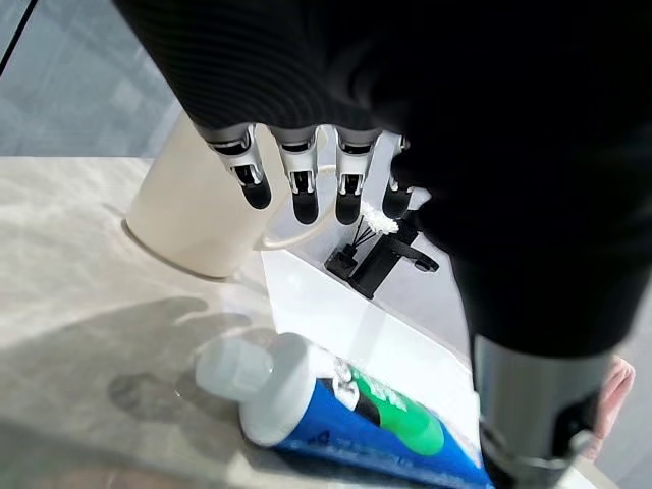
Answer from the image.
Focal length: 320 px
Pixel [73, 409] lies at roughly 2.9 inches from the camera.
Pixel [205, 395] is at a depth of 4.1 inches.
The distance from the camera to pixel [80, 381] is 3.2 inches.
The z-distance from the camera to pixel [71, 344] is 3.5 inches.
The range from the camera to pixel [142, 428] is 3.2 inches.
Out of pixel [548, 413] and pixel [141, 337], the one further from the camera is pixel [141, 337].
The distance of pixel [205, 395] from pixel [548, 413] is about 3.7 inches.
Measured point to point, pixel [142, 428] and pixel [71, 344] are 1.2 inches apart.
